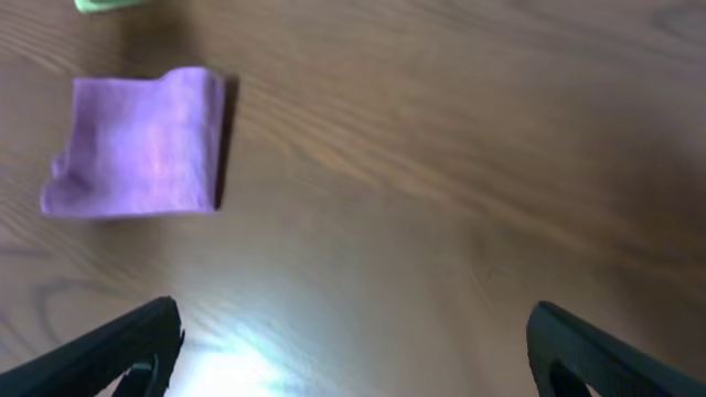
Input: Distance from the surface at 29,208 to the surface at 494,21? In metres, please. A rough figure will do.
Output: 0.53m.
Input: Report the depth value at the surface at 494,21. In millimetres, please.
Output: 374mm.
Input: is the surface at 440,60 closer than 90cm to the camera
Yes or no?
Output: Yes.
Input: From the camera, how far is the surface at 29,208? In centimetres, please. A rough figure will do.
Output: 37cm.
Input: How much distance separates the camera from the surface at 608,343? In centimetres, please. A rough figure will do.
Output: 7cm.
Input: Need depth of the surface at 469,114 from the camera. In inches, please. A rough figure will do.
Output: 14in.
